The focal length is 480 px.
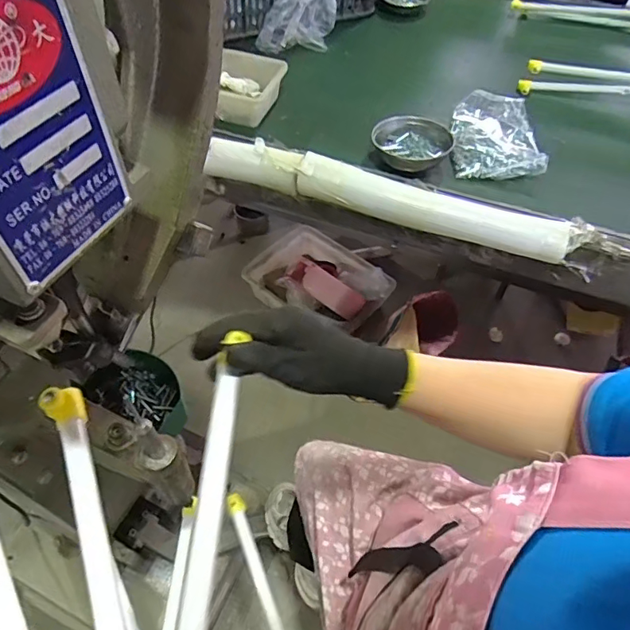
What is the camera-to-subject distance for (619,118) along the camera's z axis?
1135 millimetres

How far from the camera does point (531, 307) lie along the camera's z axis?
1878 millimetres

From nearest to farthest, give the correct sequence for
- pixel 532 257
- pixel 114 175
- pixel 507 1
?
pixel 114 175
pixel 532 257
pixel 507 1

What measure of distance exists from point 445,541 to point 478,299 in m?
1.534

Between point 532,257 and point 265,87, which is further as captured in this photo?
point 265,87

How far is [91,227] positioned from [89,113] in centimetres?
5.2

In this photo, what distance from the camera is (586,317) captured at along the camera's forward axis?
186.4 centimetres

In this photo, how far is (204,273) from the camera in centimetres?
205.1

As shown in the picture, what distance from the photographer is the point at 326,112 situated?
3.533 ft

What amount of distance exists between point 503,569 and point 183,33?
0.300m

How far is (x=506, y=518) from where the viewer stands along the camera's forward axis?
0.231 meters

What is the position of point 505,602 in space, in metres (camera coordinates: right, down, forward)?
(0.078, 0.118, 0.197)

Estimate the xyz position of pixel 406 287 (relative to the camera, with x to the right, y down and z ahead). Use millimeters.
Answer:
(399, -119, 2091)

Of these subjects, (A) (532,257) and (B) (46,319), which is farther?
(A) (532,257)

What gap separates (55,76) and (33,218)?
5.5 centimetres

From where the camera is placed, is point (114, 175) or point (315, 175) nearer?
point (114, 175)

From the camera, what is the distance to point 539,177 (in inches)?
38.62

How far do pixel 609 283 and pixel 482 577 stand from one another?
811 mm

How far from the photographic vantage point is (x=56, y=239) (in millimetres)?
212

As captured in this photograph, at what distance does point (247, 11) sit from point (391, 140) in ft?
1.837

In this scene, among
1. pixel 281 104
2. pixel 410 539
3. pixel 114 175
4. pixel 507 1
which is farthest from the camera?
pixel 507 1

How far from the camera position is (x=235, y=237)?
6.817ft

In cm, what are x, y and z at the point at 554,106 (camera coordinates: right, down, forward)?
(58.1, -50.6, 116.7)
